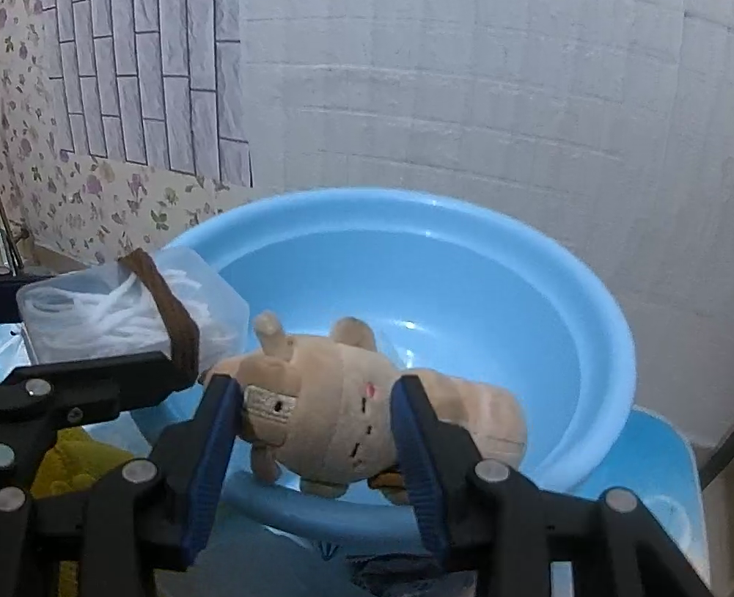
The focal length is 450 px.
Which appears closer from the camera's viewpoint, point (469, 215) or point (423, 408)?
point (423, 408)

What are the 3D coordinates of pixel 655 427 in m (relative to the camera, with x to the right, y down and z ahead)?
(0.209, 0.095, 0.266)

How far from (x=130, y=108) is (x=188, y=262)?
2.914 feet

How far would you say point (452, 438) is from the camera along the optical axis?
0.092 metres

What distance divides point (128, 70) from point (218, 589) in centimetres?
97.6

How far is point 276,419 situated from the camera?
0.120 meters

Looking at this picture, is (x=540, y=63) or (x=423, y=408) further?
(x=540, y=63)

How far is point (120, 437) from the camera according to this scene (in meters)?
0.239

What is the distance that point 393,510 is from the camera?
0.124 metres

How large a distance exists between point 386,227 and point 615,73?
45.9 centimetres

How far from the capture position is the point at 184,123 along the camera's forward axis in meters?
0.800

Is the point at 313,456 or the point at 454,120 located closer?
the point at 313,456

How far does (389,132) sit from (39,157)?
1.082 m

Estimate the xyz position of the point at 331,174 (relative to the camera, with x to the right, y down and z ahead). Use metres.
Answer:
(-0.059, -0.214, 0.755)

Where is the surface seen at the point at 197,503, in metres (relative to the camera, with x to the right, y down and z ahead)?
(-0.031, 0.039, 0.074)

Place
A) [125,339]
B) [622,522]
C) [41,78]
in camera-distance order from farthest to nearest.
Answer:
[41,78]
[125,339]
[622,522]

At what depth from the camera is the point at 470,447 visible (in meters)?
0.090

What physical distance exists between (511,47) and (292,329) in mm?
502

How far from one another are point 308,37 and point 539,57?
0.358 m

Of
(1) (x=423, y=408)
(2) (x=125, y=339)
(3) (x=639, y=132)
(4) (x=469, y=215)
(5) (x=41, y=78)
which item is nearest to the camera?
(1) (x=423, y=408)

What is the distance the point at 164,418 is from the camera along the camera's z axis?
0.145 meters

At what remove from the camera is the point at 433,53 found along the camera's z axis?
58.0 cm

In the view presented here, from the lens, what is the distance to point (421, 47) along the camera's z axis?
580 mm
